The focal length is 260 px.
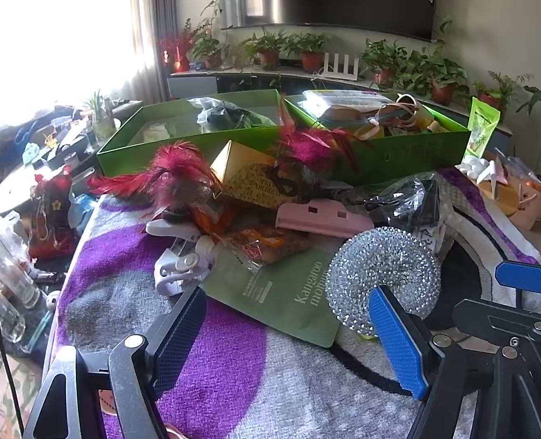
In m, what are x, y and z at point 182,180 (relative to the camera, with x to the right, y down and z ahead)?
(-0.076, -0.033, 0.212)

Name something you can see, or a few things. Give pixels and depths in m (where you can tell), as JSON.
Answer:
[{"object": "silver steel scourer", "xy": [383, 273], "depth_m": 0.147}, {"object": "yellow box", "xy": [249, 177], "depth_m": 0.241}, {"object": "cluttered side table", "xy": [19, 227]}, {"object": "pink clip", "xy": [321, 221], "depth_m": 0.246}]

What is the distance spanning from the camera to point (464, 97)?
0.99 metres

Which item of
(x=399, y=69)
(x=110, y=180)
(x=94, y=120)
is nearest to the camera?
(x=110, y=180)

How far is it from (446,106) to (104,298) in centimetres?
157.8

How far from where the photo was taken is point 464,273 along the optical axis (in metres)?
0.21

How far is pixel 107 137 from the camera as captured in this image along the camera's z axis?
88.7 cm

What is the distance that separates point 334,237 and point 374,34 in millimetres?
1631

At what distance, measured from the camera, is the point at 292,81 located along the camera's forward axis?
1.56 m

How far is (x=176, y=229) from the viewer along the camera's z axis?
0.744 ft

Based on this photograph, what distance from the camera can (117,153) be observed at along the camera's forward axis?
0.30 meters

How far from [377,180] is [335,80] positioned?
4.445 ft

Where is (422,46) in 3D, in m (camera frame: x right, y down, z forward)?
(0.884, -1.047, 1.097)

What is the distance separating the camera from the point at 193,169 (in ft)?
0.68

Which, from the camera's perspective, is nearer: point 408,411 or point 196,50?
point 408,411

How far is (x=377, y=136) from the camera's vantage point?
29.7cm

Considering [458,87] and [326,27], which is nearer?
[458,87]

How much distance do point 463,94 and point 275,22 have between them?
1.42m
